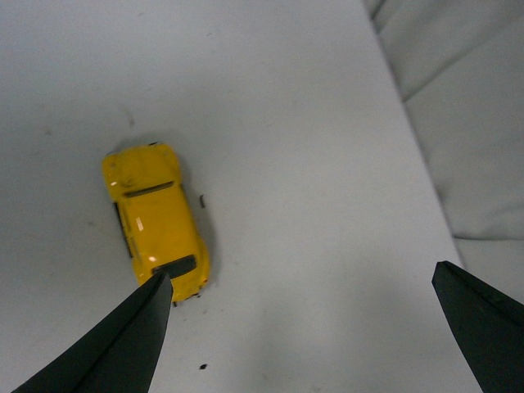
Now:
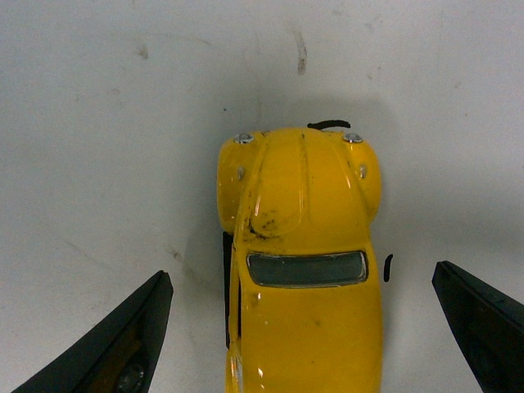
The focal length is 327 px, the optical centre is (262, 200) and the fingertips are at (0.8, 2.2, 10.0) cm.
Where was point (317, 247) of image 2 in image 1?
[152, 184]
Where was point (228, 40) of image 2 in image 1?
[93, 119]
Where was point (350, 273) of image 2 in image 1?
[167, 187]
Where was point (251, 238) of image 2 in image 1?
[124, 188]
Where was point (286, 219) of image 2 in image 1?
[136, 177]
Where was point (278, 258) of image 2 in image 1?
[136, 191]
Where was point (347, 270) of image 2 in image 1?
[166, 186]
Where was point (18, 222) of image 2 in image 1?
out of view
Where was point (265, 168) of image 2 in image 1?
[123, 161]
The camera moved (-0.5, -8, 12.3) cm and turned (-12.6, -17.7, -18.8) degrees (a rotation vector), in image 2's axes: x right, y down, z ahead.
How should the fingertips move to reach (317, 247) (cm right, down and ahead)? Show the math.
In image 1: (152, 184)
Lens distortion: small
Corrected for the turn = (152, 184) rotated by (12.6, 17.7, 18.8) degrees = (276, 95)
Parallax in y = 95 - 247 = -152 px
Pixels from centre = 95 - 200 = -105 px
Depth = (focal length * move down - pixels from centre * move ahead) / parallax = (327 * (-8) - (-105) * 12.3) / (-152) = (-2616 - (-1291.5)) / (-152) = -1324.5 / (-152) = 8.7 cm
Right of the camera = (x - centre x) * depth / focal length = (317 - 262) * 8.7 / 327 = 1.5 cm
Down from the camera = (y - centre y) * depth / focal length = (247 - 200) * 8.7 / 327 = 1.3 cm
Offset = (right, down, depth) - fingertips = (1.5, 1.3, 8.7) - (0.8, 2.2, 10.0) = (0.7, -0.9, -1.3) cm
Is that point where the fingertips would close? maybe
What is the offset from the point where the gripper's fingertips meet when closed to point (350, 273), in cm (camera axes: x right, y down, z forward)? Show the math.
In image 1: (167, 187)
Lens distortion: small
Corrected for the turn = (167, 187) rotated by (12.6, 17.7, 18.8) degrees = (289, 102)
Parallax in y = 102 - 273 = -171 px
Pixels from centre = 102 - 200 = -98 px
Depth = (focal length * move down - pixels from centre * move ahead) / parallax = (327 * (-8) - (-98) * 12.3) / (-171) = (-2616 - (-1205.4)) / (-171) = -1410.6 / (-171) = 8.2 cm
Right of the camera = (x - centre x) * depth / focal length = (350 - 262) * 8.2 / 327 = 2.2 cm
Down from the camera = (y - centre y) * depth / focal length = (273 - 200) * 8.2 / 327 = 1.8 cm
Offset = (right, down, depth) - fingertips = (2.2, 1.8, 8.2) - (0.8, 2.2, 10.0) = (1.4, -0.4, -1.8) cm
Is that point where the fingertips would close? maybe
